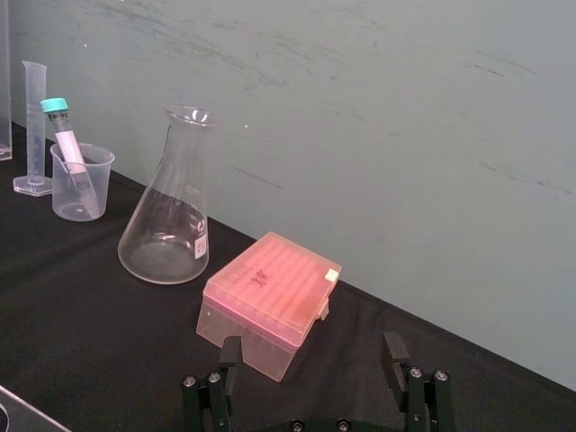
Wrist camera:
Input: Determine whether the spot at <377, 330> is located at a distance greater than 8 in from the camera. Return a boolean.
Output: True
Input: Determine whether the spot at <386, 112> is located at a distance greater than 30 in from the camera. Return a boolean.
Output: False
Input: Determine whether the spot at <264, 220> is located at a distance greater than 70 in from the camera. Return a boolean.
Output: False
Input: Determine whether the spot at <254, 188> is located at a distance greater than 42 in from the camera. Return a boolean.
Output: False
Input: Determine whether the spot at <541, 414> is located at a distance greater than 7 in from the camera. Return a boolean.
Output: True
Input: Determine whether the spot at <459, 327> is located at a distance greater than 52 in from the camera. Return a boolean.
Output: False
